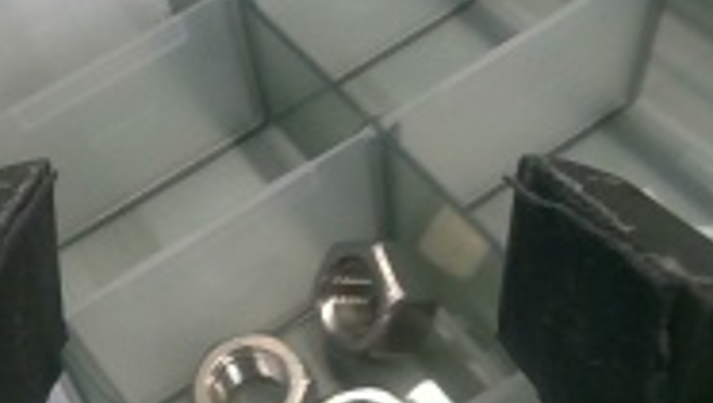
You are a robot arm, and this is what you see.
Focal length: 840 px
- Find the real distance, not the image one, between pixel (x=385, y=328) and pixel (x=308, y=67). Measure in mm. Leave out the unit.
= 50
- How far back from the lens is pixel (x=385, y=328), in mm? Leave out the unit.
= 154
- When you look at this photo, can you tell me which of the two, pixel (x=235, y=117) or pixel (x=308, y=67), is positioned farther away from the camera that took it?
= pixel (x=235, y=117)
